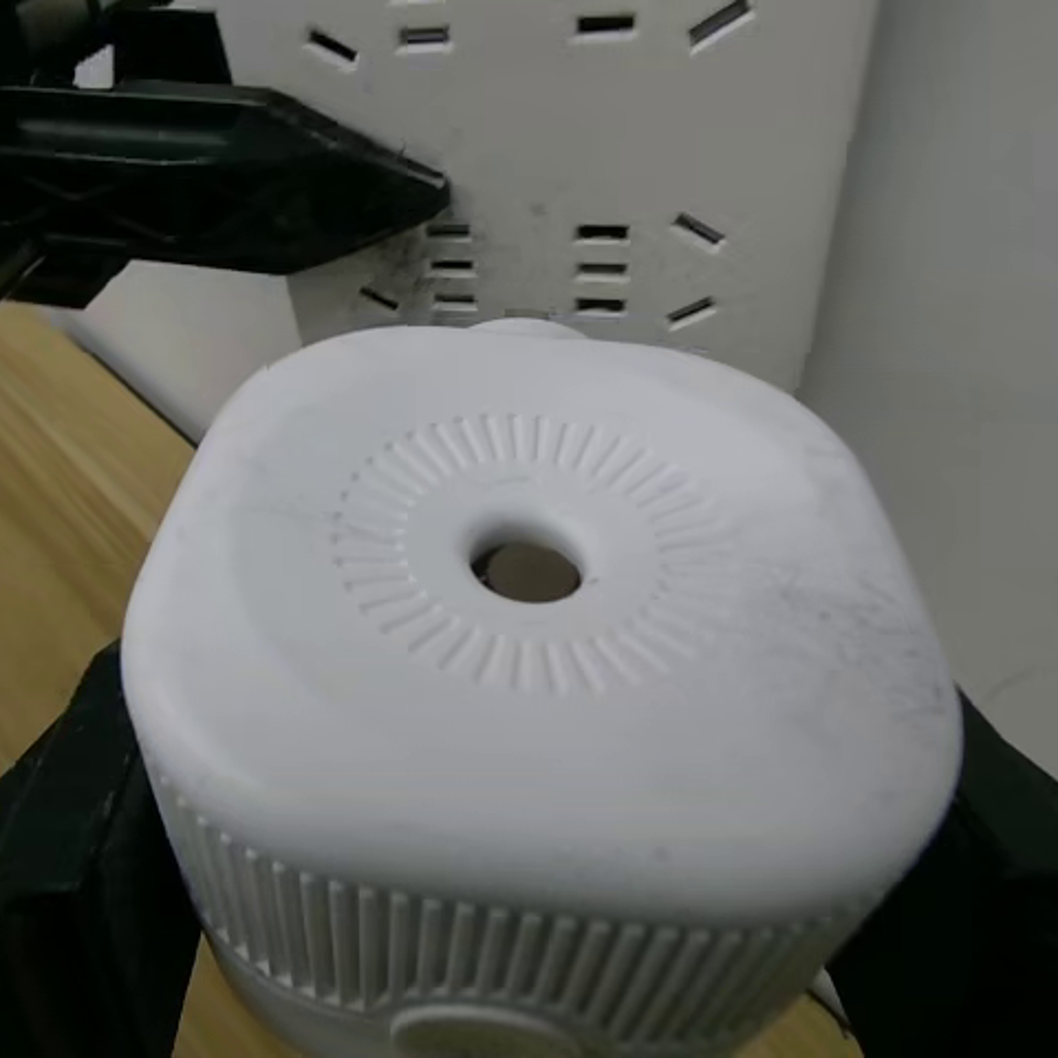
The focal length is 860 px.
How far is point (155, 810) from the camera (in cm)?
6.6
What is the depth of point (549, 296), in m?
0.147
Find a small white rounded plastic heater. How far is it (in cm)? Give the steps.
Pixel: (543, 704)
Endpoints: (126, 691), (951, 691)
Size in pixels = 951 − 126 = 825 px
Real size ≈ 5.9 cm
Depth = focal length × real size ÷ size in pixels = 860 × 5.9 ÷ 825 = 6.2 cm
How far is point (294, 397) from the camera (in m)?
0.077
